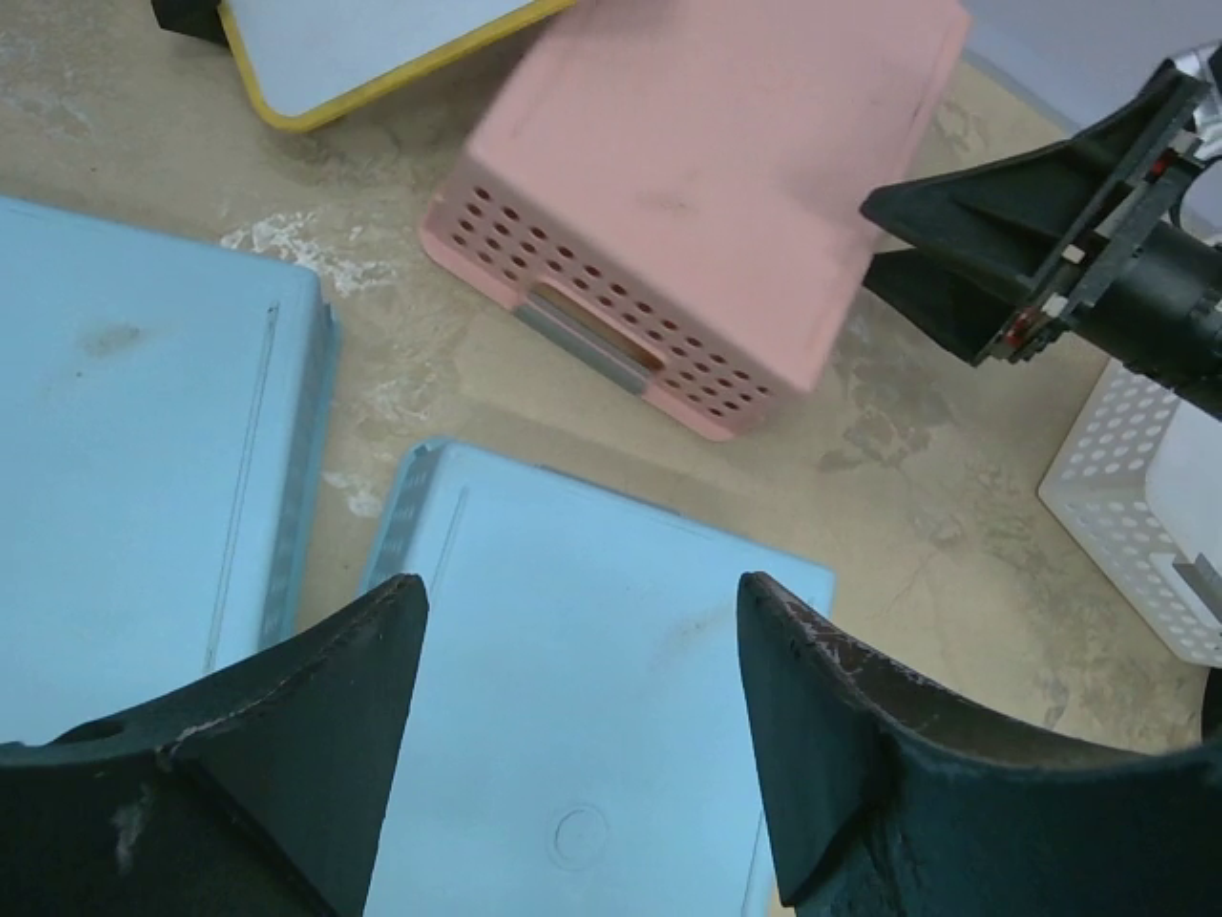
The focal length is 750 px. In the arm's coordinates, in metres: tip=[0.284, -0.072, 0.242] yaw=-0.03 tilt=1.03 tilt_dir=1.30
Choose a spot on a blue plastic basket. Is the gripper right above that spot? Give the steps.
Blue plastic basket: pixel (575, 778)
Going straight down, the gripper lands at: (454, 585)
Gap right in the picture ≈ 0.049 m
Gap up in the picture ≈ -0.075 m
Picture right, in the arm's axes = (cos(yaw), sin(yaw)) = (cos(-0.03), sin(-0.03)) = (1.000, -0.030)
Picture up, in the arm's axes = (-sin(yaw), cos(yaw)) = (0.030, 1.000)
Move = gap right × picture right + gap up × picture up = 0.049 × (1.000, -0.030) + (-0.075) × (0.030, 1.000) = (0.047, -0.076) m
Target = tip + move = (0.284, -0.072) + (0.047, -0.076) = (0.331, -0.148) m
Distance to move = √(0.047² + (-0.076)²) = 0.089 m
Lined up (within 0.02 m)? 0.089 ≥ 0.02, so no
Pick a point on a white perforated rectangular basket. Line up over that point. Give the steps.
White perforated rectangular basket: pixel (1131, 486)
Going straight down, the gripper lands at: (454, 585)
Gap right in the picture ≈ 0.404 m
Gap up in the picture ≈ 0.056 m
Picture right, in the arm's axes = (cos(yaw), sin(yaw)) = (cos(-0.03), sin(-0.03)) = (1.000, -0.030)
Picture up, in the arm's axes = (-sin(yaw), cos(yaw)) = (0.030, 1.000)
Move = gap right × picture right + gap up × picture up = 0.404 × (1.000, -0.030) + 0.056 × (0.030, 1.000) = (0.406, 0.044) m
Target = tip + move = (0.284, -0.072) + (0.406, 0.044) = (0.690, -0.028) m
Distance to move = √(0.406² + 0.044²) = 0.408 m
Lined up already (within 0.02 m)? 0.408 ≥ 0.02, so no
